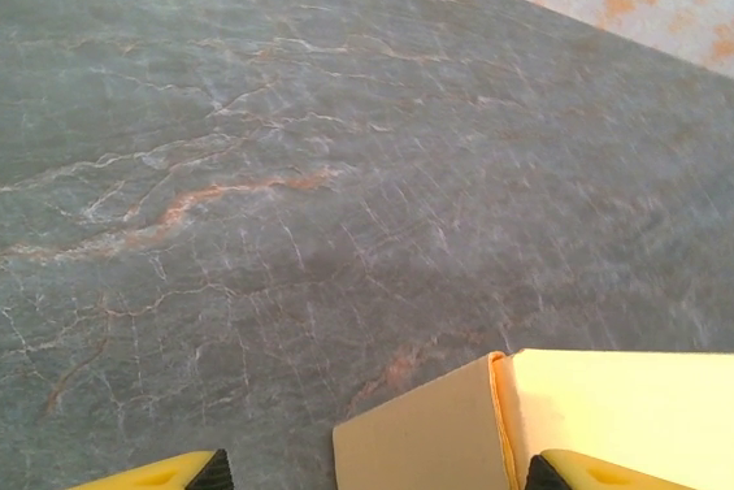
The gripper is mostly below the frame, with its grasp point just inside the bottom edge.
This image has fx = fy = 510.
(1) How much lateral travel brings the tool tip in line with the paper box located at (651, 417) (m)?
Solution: Right by 0.06m
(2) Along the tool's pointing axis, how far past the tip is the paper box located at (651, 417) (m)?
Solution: 0.02m
